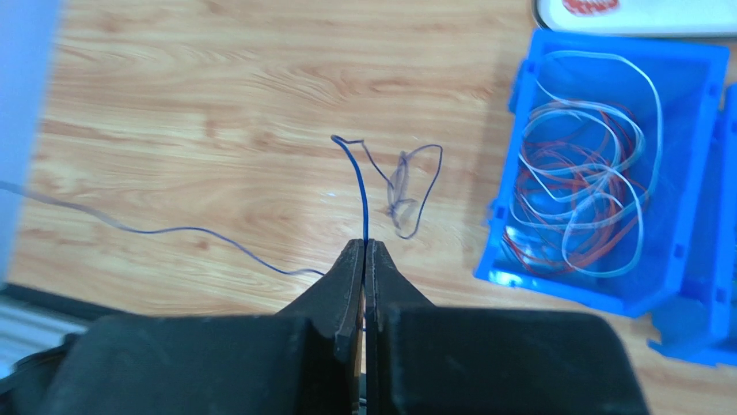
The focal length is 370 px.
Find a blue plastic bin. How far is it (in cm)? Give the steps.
Position in the image: (684, 67)
Edges: (573, 300), (628, 38)
Span in pixels = √((628 - 573)² + (300 - 38)²) = 268 px
Real span ≈ 24.4 cm
Depth = focal length · real span / span in pixels = 370 · 24.4 / 268 = 33.7 cm
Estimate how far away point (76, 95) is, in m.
0.592
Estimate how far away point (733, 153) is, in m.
0.295
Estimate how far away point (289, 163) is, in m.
0.501
